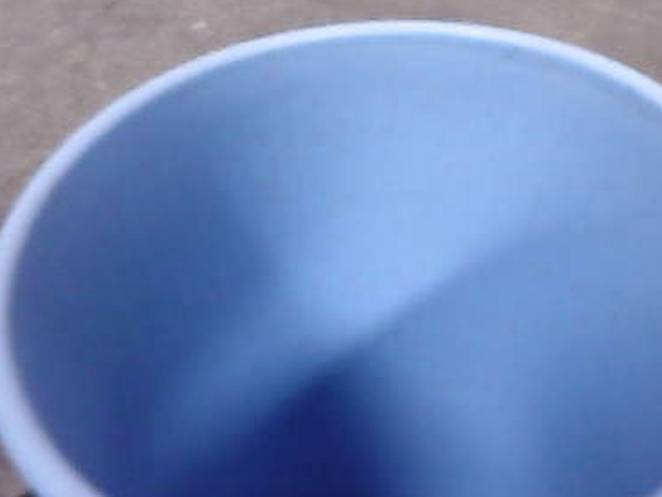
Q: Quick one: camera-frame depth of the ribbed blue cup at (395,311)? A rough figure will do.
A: 5 inches
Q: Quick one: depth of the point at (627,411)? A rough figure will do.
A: 4 inches
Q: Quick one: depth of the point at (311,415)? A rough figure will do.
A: 6 inches
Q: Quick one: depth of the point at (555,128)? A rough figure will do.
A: 4 inches
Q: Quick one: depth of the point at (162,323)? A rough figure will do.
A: 4 inches
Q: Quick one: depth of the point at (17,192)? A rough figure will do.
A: 20 inches
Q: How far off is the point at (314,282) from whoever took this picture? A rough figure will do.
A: 5 inches
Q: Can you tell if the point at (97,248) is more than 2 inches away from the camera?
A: yep
